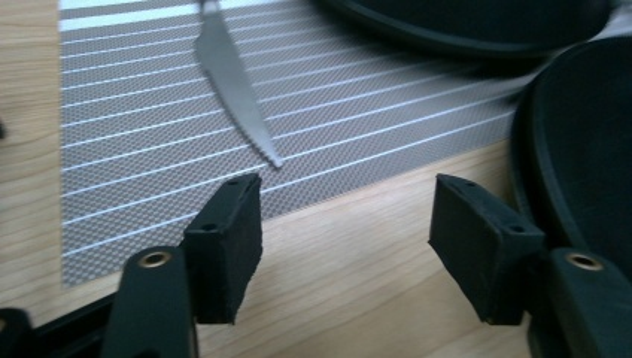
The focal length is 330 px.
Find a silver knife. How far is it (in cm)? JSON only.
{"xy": [216, 49], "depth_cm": 17.9}
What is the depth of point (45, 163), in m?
0.131
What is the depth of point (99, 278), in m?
0.109
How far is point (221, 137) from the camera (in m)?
0.146
